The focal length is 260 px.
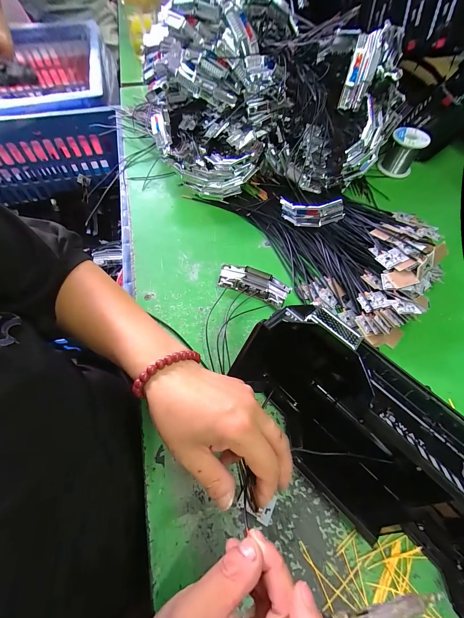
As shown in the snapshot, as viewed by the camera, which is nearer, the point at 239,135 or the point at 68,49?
the point at 239,135

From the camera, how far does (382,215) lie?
15.95 inches

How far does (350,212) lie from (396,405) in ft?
1.039

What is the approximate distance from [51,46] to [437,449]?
178.9cm

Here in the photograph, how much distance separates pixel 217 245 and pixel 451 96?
18.19 inches

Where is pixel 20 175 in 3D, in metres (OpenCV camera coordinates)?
(-0.633, -0.401, 0.777)

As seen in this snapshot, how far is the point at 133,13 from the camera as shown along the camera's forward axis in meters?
0.764

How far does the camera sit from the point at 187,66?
40.1cm

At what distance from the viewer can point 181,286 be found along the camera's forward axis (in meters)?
0.375

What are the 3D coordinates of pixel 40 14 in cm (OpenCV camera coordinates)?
(-80.9, -124.6, 109.6)

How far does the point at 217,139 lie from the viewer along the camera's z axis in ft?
1.509

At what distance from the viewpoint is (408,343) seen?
1.105 feet

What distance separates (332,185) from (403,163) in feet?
0.590

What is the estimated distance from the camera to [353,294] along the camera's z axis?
35.5 cm

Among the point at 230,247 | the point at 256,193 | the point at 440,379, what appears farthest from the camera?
the point at 256,193

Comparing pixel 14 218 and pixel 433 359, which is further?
pixel 433 359

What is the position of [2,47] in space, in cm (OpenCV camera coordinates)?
(-86.3, -98.3, 97.5)

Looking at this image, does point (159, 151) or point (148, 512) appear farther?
point (159, 151)

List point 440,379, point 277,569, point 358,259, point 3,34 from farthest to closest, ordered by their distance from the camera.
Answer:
point 3,34
point 358,259
point 440,379
point 277,569

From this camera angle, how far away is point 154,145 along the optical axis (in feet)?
1.691

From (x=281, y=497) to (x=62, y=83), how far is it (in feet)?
5.559

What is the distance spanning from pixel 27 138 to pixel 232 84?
2.151ft

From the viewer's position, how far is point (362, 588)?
8.83 inches
